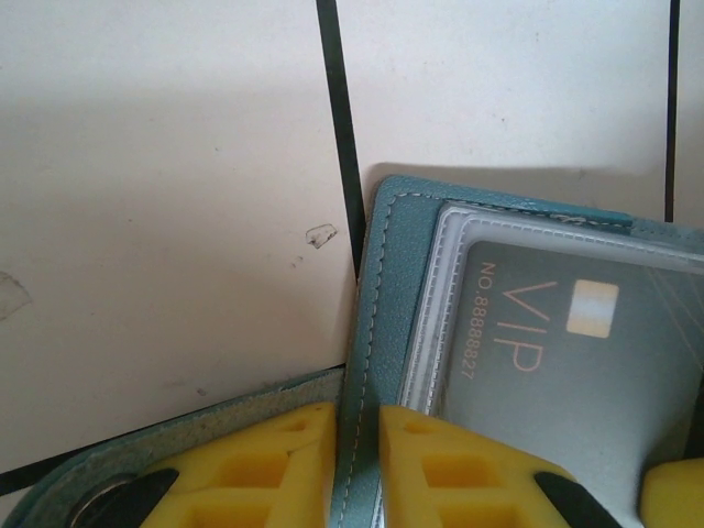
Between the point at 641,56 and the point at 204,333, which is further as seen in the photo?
the point at 641,56

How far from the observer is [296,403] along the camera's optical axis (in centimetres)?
8.9

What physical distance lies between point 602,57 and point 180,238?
0.109 metres

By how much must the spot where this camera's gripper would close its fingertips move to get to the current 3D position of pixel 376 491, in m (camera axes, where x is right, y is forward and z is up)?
(0.004, 0.001, -0.015)

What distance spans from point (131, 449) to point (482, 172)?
90 mm

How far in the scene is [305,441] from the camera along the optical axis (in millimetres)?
72

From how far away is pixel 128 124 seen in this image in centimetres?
7.1

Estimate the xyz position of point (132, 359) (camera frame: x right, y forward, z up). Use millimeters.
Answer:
(-39, 77, -16)

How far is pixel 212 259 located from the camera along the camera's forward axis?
0.079 meters

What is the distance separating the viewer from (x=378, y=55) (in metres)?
0.085

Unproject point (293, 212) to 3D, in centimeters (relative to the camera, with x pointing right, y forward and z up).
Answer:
(-1.1, 8.4, 1.0)

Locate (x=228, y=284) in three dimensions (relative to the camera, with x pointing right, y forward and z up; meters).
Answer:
(-0.023, 0.081, -0.003)

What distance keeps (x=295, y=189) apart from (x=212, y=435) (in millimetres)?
49

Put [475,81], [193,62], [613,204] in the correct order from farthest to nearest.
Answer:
1. [613,204]
2. [475,81]
3. [193,62]

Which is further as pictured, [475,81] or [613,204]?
[613,204]

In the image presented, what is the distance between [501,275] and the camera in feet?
0.318

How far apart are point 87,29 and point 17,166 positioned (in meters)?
0.024

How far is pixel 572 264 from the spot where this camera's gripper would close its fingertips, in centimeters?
6.4

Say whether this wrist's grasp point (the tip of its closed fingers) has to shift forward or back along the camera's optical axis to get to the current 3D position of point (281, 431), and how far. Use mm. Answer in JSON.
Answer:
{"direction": "back", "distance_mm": 17}

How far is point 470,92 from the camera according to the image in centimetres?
9.5

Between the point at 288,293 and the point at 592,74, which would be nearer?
the point at 288,293

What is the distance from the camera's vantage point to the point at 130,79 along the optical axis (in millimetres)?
70

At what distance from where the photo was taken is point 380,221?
8.8cm

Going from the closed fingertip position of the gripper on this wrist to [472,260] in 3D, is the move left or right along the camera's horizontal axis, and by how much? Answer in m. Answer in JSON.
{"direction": "right", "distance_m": 0.025}

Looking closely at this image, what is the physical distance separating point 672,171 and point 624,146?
0.023m

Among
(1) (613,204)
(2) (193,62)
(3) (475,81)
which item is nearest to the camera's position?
(2) (193,62)

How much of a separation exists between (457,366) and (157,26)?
0.086 m
